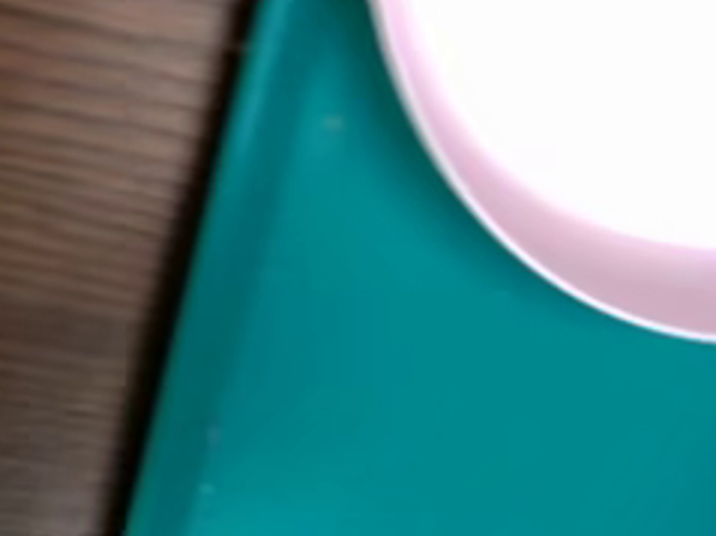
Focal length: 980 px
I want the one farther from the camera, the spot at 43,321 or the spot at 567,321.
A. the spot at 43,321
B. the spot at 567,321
B
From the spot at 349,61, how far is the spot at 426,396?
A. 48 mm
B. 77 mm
B
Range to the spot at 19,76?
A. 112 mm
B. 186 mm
B
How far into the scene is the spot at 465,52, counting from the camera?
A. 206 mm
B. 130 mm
A
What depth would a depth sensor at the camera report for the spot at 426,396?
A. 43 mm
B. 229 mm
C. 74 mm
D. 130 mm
B
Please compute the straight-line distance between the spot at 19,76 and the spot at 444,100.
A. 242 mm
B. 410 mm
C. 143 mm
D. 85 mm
D
